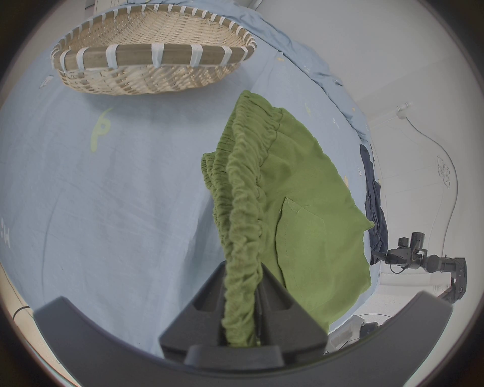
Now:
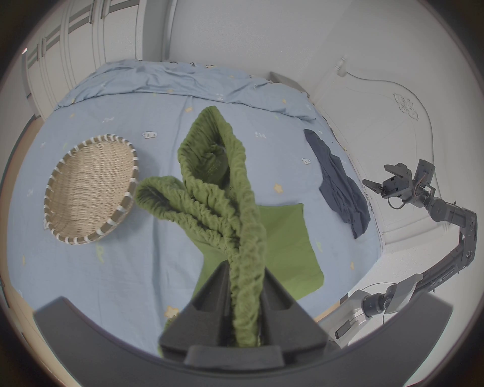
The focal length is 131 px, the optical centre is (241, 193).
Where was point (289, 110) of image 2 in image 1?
[353, 120]
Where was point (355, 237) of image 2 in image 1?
[371, 264]
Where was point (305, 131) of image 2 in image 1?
[361, 146]
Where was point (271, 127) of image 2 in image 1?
[341, 124]
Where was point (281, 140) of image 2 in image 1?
[347, 140]
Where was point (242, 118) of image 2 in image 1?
[323, 99]
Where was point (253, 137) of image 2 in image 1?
[331, 121]
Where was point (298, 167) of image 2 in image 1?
[356, 172]
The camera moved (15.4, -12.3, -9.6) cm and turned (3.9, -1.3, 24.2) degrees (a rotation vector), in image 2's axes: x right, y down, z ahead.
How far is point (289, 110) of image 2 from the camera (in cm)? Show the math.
In image 1: (353, 120)
Lens distortion: too large to triangulate
Depth by eye ≈ 65.2 cm
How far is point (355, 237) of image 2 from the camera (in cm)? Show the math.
In image 1: (371, 264)
Lens distortion: too large to triangulate
Depth by eye ≈ 44.5 cm
